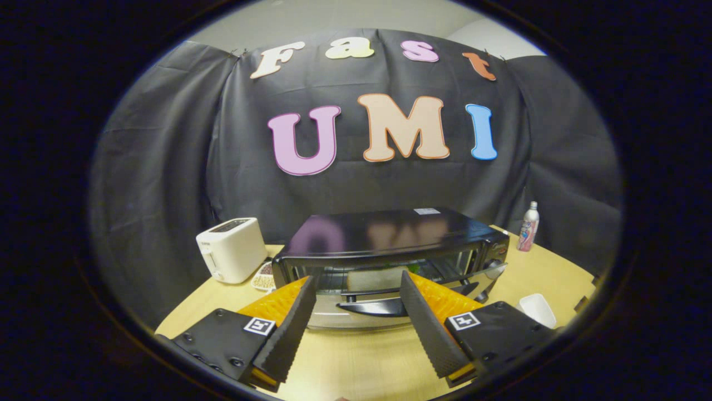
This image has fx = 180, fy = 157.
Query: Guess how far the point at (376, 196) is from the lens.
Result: 680 mm
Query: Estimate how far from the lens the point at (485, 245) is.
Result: 203 mm
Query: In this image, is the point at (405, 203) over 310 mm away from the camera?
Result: yes
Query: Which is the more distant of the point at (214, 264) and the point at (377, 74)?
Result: the point at (377, 74)
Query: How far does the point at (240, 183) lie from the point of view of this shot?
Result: 655 mm
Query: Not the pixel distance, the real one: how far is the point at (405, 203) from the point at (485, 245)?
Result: 492 mm
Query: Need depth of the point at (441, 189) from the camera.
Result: 680 mm
